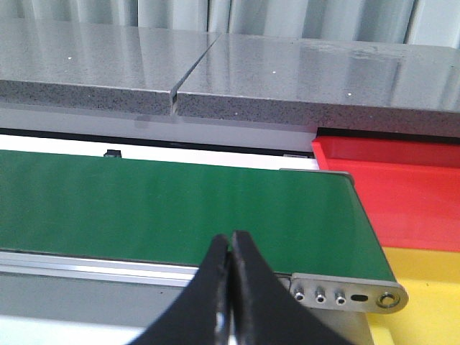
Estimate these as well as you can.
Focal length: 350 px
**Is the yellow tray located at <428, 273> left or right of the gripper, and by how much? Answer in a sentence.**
The sideways correction needed to align the end effector with the yellow tray located at <428, 273> is 18.7 centimeters to the right.

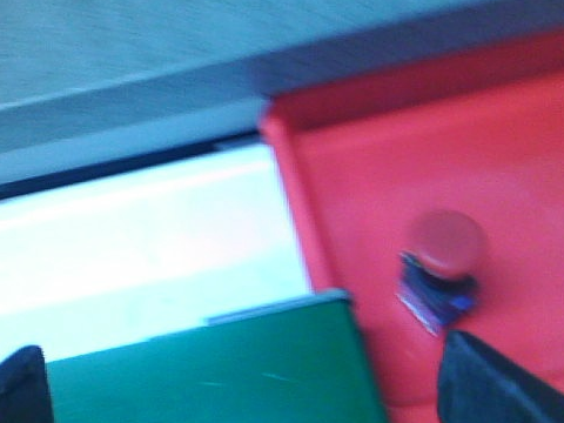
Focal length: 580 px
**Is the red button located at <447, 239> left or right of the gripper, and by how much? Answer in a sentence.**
The sideways correction needed to align the end effector with the red button located at <447, 239> is 10.3 centimeters to the right.

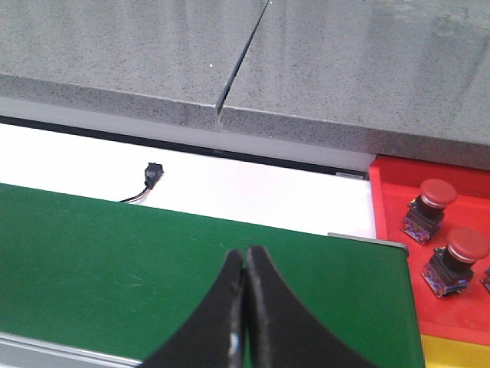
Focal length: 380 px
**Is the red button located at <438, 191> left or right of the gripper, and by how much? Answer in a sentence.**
The sideways correction needed to align the end effector with the red button located at <438, 191> is 21.0 centimeters to the right.

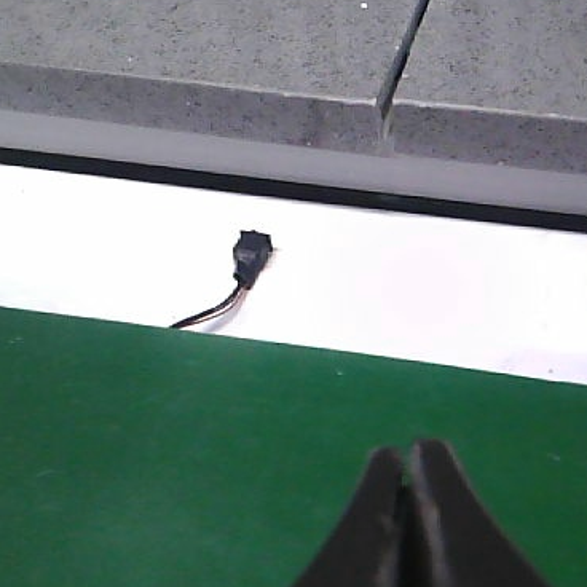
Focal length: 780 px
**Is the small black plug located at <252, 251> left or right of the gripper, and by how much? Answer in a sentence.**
The sideways correction needed to align the end effector with the small black plug located at <252, 251> is 10.2 centimeters to the left.

